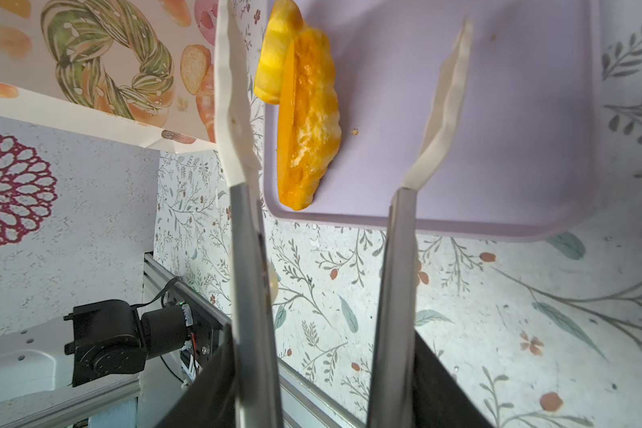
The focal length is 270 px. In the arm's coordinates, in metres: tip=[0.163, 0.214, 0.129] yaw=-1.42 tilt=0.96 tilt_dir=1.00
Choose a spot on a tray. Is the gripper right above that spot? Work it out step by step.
Tray: pixel (512, 187)
Going straight down, the gripper lands at: (454, 284)
Offset right in the image ≈ 0.036 m
Offset up in the image ≈ 0.055 m
Image right, in the arm's axes = (cos(yaw), sin(yaw)) = (cos(-1.42), sin(-1.42)) = (0.150, -0.989)
Image up, in the arm's axes = (-sin(yaw), cos(yaw)) = (0.989, 0.150)
Move = offset right × image right + offset up × image up = 0.036 × (0.150, -0.989) + 0.055 × (0.989, 0.150) = (0.060, -0.027) m
Goal = tip + move = (0.163, 0.214) + (0.060, -0.027) = (0.223, 0.187) m
Distance to move = √(0.060² + (-0.027)²) = 0.066 m
Lined up (within 0.02 m)? 0.066 ≥ 0.02, so no
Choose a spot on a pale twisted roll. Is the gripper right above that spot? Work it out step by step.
Pale twisted roll: pixel (81, 27)
Going straight down, the gripper lands at: (454, 284)
Offset right in the image ≈ -0.234 m
Offset up in the image ≈ 0.195 m
Image right, in the arm's axes = (cos(yaw), sin(yaw)) = (cos(-1.42), sin(-1.42)) = (0.150, -0.989)
Image up, in the arm's axes = (-sin(yaw), cos(yaw)) = (0.989, 0.150)
Move = offset right × image right + offset up × image up = -0.234 × (0.150, -0.989) + 0.195 × (0.989, 0.150) = (0.158, 0.261) m
Goal = tip + move = (0.163, 0.214) + (0.158, 0.261) = (0.321, 0.475) m
Distance to move = √(0.158² + 0.261²) = 0.305 m
Lined up (within 0.02 m)? 0.305 ≥ 0.02, so no
